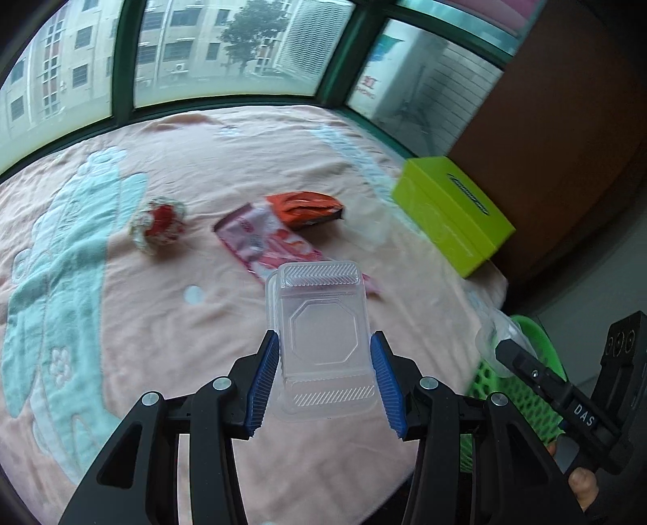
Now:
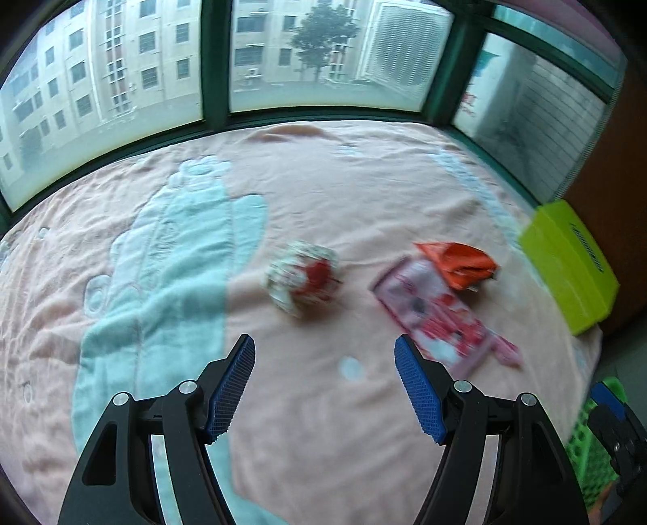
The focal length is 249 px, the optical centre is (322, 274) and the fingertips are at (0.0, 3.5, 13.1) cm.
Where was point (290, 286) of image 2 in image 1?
[142, 226]
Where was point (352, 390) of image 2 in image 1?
[193, 312]
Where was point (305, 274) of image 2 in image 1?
[152, 216]
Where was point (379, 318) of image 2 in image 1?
[222, 254]
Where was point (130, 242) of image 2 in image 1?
[46, 221]
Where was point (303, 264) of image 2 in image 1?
[152, 209]
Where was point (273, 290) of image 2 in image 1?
[134, 235]
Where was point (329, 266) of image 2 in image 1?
[172, 210]
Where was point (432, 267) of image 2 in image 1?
[270, 209]
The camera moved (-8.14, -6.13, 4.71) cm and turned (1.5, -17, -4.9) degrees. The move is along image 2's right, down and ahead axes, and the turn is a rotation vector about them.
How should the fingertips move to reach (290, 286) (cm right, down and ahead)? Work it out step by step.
Same point in image 1: (142, 226)
Lens distortion: too large to triangulate
Depth by eye ≈ 18.8 cm
Right of the camera = (x - centre x) × depth / focal length = (290 - 322) × 18.8 / 249 = -2.4 cm
Down from the camera = (y - centre y) × depth / focal length = (286 - 274) × 18.8 / 249 = 0.9 cm
From the fingertips = (right, down, depth) - fingertips = (-2.4, 0.9, 18.8) - (0.0, 3.5, 13.1) = (-2.4, -2.6, 5.7) cm
Would the fingertips close on that exact spot? no
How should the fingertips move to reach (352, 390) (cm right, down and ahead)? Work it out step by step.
Same point in image 1: (193, 312)
Lens distortion: too large to triangulate
Depth by eye ≈ 18.5 cm
Right of the camera ≈ 2.4 cm
Down from the camera ≈ 9.4 cm
From the fingertips = (right, down, depth) - fingertips = (2.4, 9.4, 18.5) - (0.0, 3.5, 13.1) = (2.4, 5.9, 5.4) cm
Would the fingertips close on that exact spot? no
